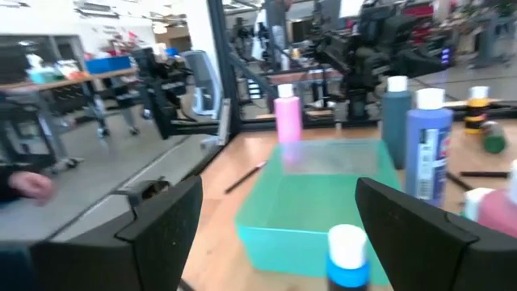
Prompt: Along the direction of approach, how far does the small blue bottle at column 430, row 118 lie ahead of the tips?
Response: About 215 mm.

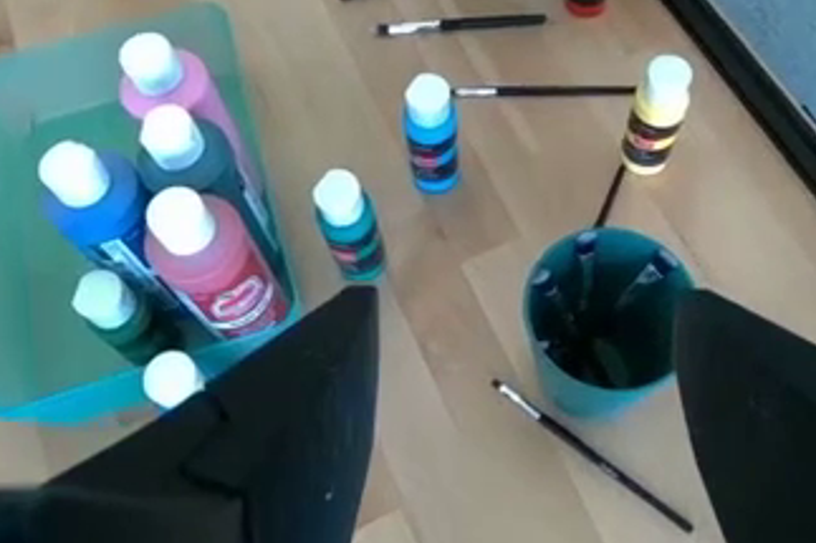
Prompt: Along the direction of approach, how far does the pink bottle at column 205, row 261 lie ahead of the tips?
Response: About 263 mm.

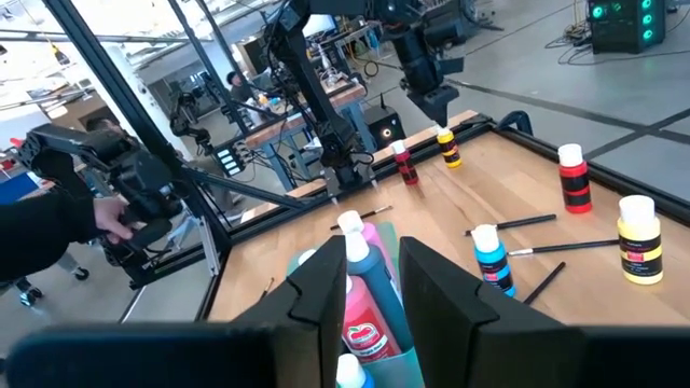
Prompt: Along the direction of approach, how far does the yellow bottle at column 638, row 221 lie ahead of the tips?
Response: About 218 mm.

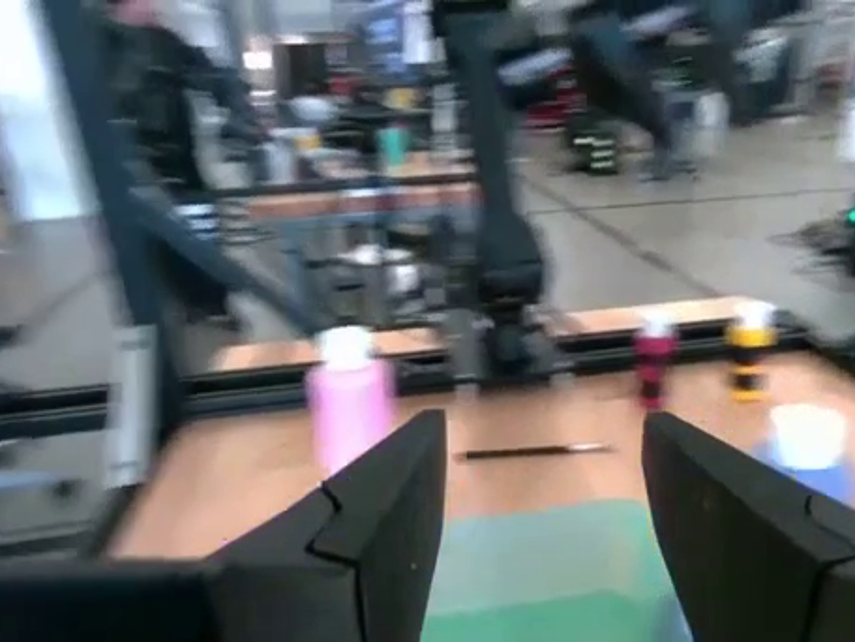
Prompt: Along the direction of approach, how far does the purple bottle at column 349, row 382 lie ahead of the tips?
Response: About 270 mm.

